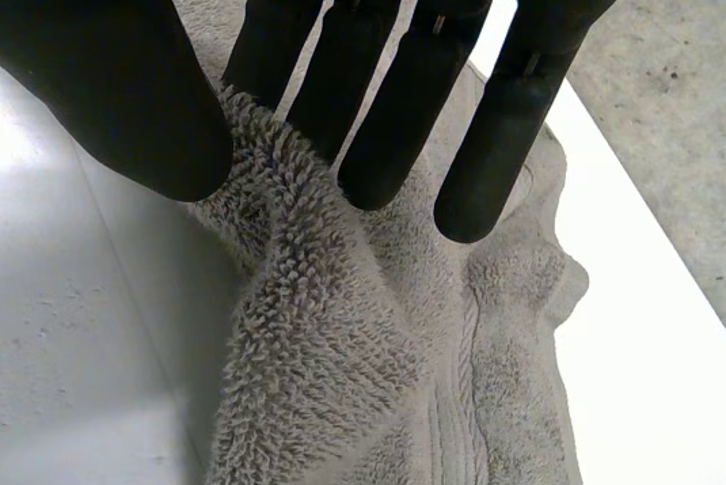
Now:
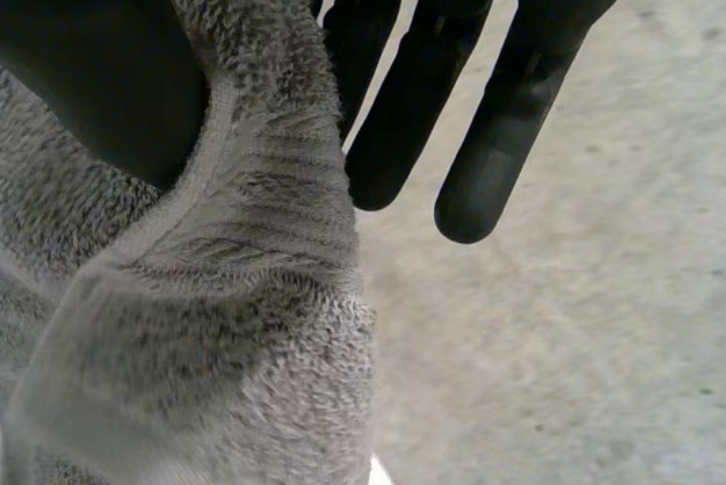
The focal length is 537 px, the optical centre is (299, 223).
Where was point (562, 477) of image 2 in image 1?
out of view
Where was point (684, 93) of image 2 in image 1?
out of view
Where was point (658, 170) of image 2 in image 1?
out of view
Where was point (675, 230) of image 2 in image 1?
out of view
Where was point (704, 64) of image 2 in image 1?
out of view
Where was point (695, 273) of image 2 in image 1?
out of view
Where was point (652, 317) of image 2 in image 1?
out of view
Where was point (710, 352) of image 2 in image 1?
out of view
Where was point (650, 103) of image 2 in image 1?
out of view
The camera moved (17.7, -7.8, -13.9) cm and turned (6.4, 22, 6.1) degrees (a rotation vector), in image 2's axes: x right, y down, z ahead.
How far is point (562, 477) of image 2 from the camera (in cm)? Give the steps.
Match in image 1: out of view, so can't triangulate
Estimated depth ≈ 64.7 cm
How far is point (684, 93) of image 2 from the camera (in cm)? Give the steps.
Match in image 1: out of view, so can't triangulate
Estimated depth ≈ 55.5 cm
